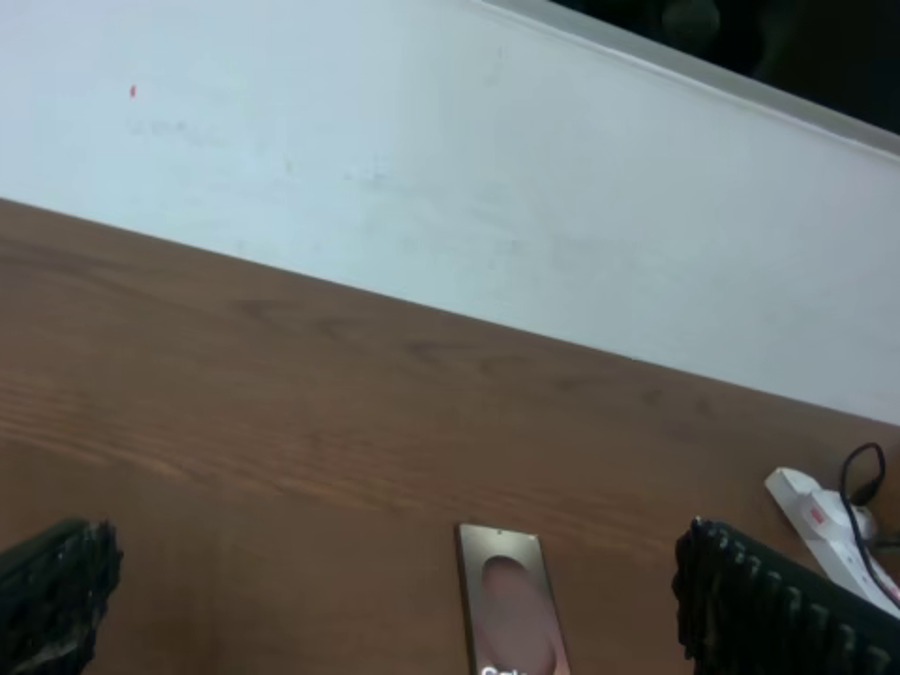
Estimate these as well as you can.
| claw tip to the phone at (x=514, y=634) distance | 41.5 cm |
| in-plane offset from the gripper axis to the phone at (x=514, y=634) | right 8.8 cm, down 32.7 cm |
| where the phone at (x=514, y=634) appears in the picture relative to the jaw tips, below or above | below |
